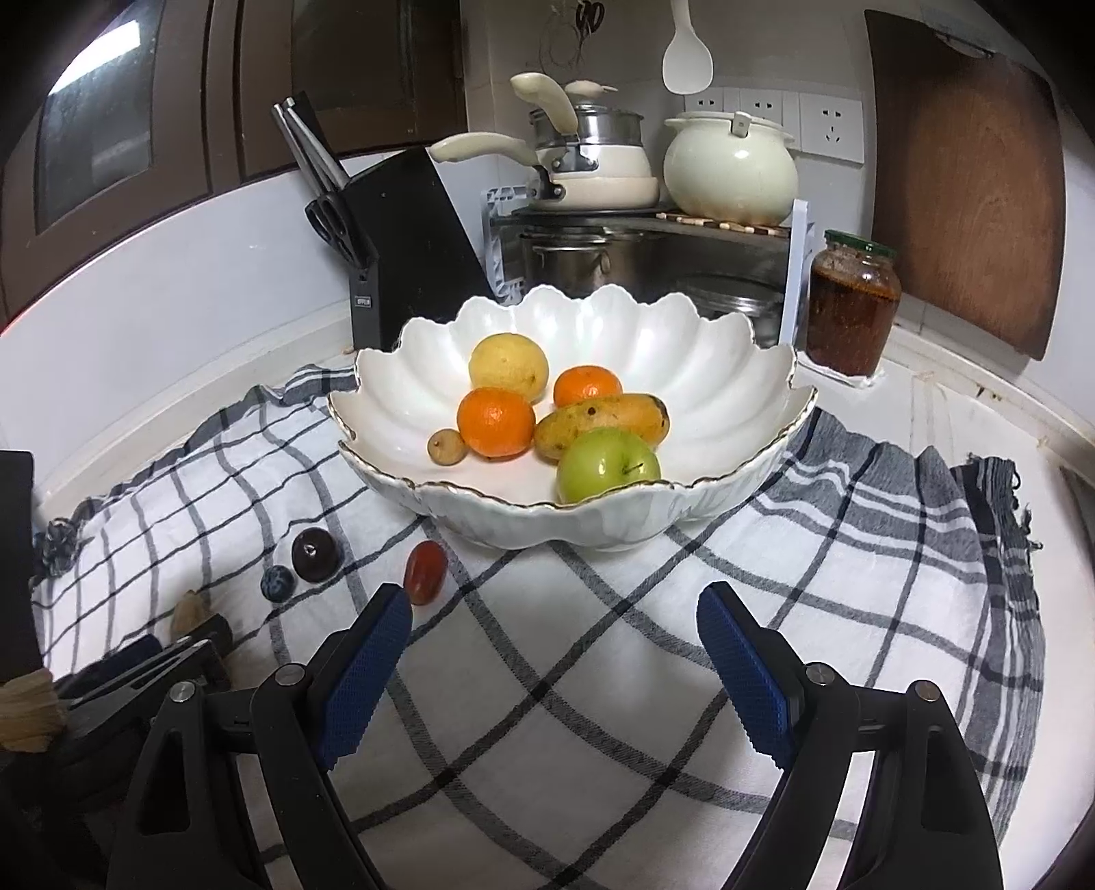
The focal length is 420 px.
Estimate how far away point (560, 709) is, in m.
0.146
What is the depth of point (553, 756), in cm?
13.0
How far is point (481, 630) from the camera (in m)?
0.177
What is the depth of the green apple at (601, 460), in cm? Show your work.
Actual size ≈ 4.4 cm
Opposite edges: (557, 473), (649, 447)
Size in pixels = √((649 - 557)² + (473 - 447)²) = 96 px
Distance = focal length · actual size / size in pixels = 420 · 4.4 / 96 = 19.3 cm
